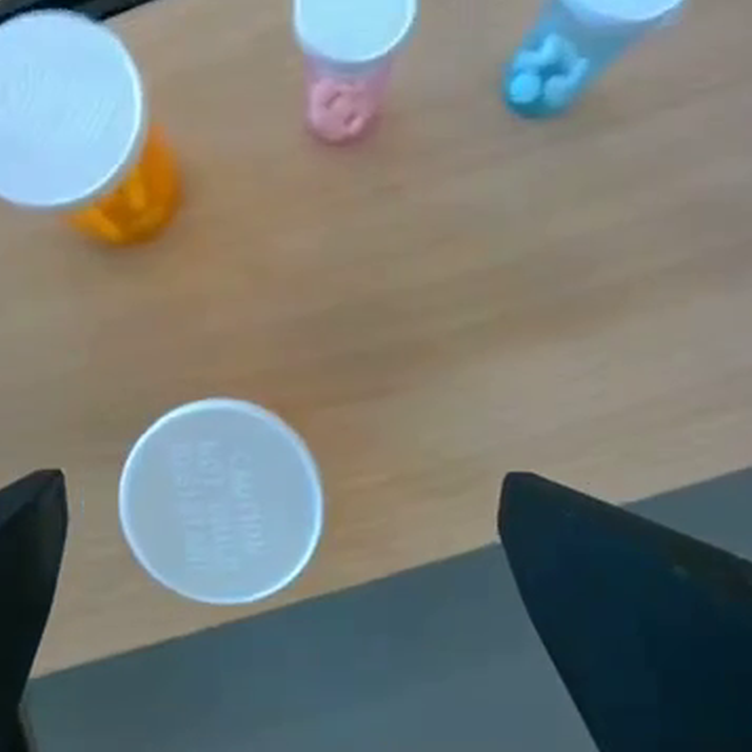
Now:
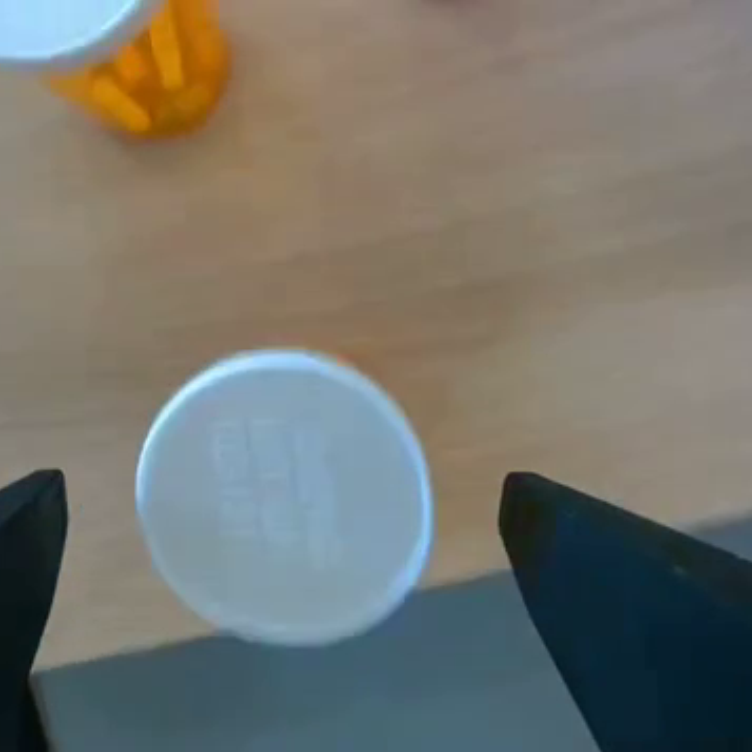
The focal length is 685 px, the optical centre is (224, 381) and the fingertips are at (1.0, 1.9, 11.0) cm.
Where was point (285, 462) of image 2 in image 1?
[222, 476]
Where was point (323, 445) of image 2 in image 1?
[249, 465]
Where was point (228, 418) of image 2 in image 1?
[183, 442]
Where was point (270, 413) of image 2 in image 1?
[212, 439]
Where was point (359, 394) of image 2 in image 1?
[274, 429]
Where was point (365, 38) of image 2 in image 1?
[283, 173]
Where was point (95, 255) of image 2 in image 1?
[77, 333]
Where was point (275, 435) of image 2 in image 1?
[216, 456]
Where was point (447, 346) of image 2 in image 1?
[356, 395]
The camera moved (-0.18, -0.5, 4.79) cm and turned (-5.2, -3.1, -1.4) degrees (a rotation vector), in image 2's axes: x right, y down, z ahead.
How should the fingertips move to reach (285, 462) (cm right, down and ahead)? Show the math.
Match in image 1: (222, 476)
Lens distortion: small
Corrected for the turn = (222, 476) rotated by (5.2, 3.1, 1.4) degrees = (257, 414)
Parallax in y = 414 − 462 = -48 px
Pixels from centre = 414 − 381 = 33 px
Depth = (focal length × move down − pixels from centre × move ahead) / parallax = (685 × (-0.5) − 33 × 4.79) / (-48) = (-342.5 − 158.07) / (-48) = -500.57 / (-48) = 10.4 cm
Right of the camera = (x − centre x) × depth / focal length = (285 − 224) × 10.4 / 685 = 0.9 cm
Down from the camera = (y − centre y) × depth / focal length = (462 − 381) × 10.4 / 685 = 1.2 cm
From the fingertips = (right, down, depth) − fingertips = (0.9, 1.2, 10.4) − (1.0, 1.9, 11.0) = (-0.1, -0.7, -0.6) cm
Between the fingers? yes
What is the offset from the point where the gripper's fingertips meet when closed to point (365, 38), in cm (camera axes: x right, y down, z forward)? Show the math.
Match in image 1: (283, 173)
Lens distortion: small
Corrected for the turn = (283, 173) rotated by (5.2, 3.1, 1.4) degrees = (329, 103)
Parallax in y = 103 − 38 = 65 px
Pixels from centre = 103 − 381 = -278 px
Depth = (focal length × move down − pixels from centre × move ahead) / parallax = (685 × (-0.5) − (-278) × 4.79) / 65 = (-342.5 − (-1331.62)) / 65 = 989.12 / 65 = 15.2 cm
Right of the camera = (x − centre x) × depth / focal length = (365 − 224) × 15.2 / 685 = 3.1 cm
Down from the camera = (y − centre y) × depth / focal length = (38 − 381) × 15.2 / 685 = -7.6 cm
From the fingertips = (right, down, depth) − fingertips = (3.1, -7.6, 15.2) − (1.0, 1.9, 11.0) = (2.1, -9.5, 4.2) cm
Between the fingers? no
